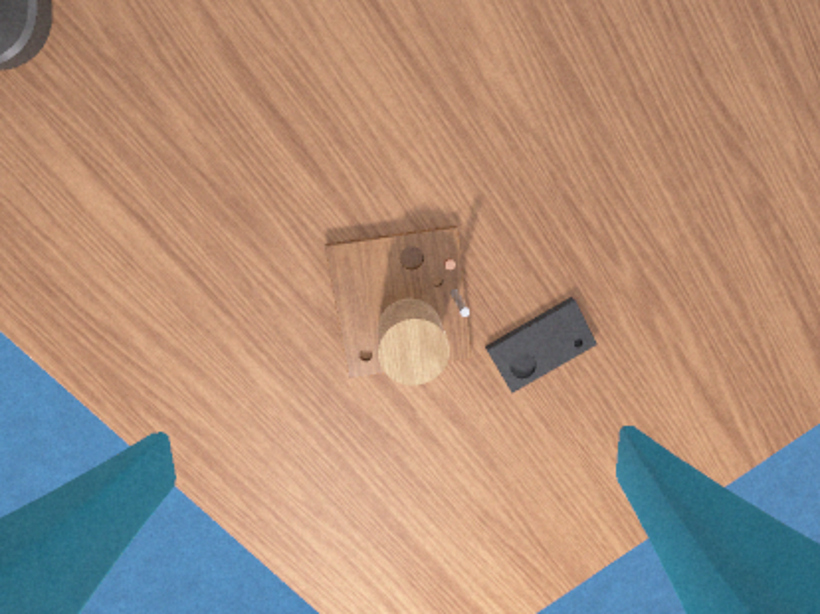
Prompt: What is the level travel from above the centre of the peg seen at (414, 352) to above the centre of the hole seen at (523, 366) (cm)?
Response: about 11 cm

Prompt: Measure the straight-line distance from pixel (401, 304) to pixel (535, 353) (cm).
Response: about 13 cm

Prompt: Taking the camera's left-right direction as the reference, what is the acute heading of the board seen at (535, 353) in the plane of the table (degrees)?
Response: about 30 deg

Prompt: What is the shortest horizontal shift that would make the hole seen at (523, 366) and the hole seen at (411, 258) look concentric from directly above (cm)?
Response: about 14 cm

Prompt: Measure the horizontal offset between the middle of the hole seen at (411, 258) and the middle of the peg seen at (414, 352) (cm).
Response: about 6 cm

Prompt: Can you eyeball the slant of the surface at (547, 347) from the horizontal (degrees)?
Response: about 0 deg

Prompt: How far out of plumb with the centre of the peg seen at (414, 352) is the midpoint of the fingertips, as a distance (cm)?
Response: about 9 cm

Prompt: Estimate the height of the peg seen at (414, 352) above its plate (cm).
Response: about 5 cm

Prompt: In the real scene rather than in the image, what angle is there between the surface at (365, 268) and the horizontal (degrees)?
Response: about 0 deg

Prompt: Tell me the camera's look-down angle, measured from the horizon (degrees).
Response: about 71 deg

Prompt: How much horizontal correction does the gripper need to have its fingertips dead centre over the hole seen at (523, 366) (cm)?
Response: about 18 cm

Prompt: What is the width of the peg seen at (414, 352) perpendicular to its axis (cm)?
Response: about 5 cm

